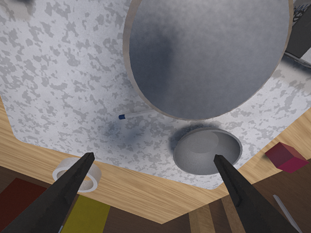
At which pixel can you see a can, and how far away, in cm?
(203, 52), 5.9 cm

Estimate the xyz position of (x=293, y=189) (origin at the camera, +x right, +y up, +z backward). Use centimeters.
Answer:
(194.0, -102.3, -189.7)

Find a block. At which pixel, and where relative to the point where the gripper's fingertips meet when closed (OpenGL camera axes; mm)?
(285,158), offset (203, -33, -104)

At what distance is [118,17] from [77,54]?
0.222ft

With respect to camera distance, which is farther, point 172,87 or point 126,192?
point 126,192

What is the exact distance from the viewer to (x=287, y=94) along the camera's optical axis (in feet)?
0.591

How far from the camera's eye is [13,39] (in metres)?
0.162

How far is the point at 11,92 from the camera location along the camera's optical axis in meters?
0.202

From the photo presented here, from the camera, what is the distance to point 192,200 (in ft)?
1.149

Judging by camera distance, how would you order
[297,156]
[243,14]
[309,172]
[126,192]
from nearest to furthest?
[243,14]
[297,156]
[126,192]
[309,172]

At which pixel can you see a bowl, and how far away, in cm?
(205, 150), 24.1 cm

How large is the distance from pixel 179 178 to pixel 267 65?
28.8 centimetres

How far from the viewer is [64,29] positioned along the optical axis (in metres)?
0.153

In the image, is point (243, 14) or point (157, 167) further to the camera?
point (157, 167)

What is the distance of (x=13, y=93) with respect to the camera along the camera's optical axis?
7.95 inches

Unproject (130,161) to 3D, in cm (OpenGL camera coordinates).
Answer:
(-5.1, -9.2, -27.6)

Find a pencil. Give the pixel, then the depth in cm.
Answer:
[137, 114], 20.3 cm

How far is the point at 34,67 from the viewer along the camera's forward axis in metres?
0.178

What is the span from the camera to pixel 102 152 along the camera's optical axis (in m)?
0.266

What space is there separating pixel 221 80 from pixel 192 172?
209 mm

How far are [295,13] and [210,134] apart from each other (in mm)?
161
